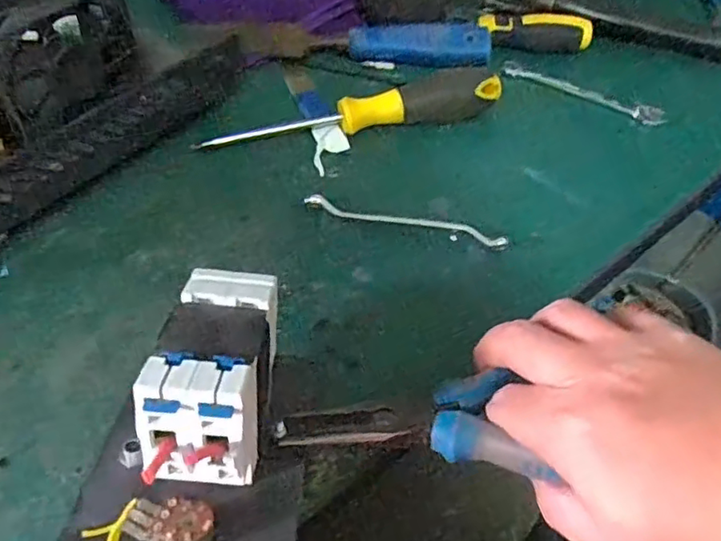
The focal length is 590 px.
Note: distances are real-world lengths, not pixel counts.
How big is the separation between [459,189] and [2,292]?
26.8 centimetres

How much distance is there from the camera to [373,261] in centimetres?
34.1

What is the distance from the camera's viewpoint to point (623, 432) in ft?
0.62

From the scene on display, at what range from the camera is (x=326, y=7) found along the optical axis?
43.9 cm

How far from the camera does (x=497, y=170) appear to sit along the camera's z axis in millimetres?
389

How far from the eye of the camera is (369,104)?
1.267 ft

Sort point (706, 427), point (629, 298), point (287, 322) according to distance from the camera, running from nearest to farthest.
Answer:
point (706, 427) → point (287, 322) → point (629, 298)

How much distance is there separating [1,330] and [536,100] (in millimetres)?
374

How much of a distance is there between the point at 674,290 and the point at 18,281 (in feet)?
4.09

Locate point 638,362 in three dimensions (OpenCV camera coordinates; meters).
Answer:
(0.099, 0.033, 0.210)

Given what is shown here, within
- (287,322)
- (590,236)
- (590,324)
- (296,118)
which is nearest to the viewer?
(590,324)

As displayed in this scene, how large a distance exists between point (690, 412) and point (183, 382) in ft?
0.54

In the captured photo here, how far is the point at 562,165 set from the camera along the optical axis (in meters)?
0.39

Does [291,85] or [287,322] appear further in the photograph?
[291,85]

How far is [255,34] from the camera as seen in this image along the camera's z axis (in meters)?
0.43

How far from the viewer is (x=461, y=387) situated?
0.26 m

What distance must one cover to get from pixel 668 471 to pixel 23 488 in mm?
253

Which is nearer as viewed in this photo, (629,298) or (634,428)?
(634,428)

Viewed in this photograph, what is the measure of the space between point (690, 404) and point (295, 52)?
35.1 cm

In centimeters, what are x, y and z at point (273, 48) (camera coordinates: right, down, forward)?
(-6.3, -16.2, 42.9)

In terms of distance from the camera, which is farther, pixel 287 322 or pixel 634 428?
pixel 287 322

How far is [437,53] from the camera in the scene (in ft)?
1.43

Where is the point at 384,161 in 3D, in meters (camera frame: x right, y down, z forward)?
(0.015, -0.072, 0.386)
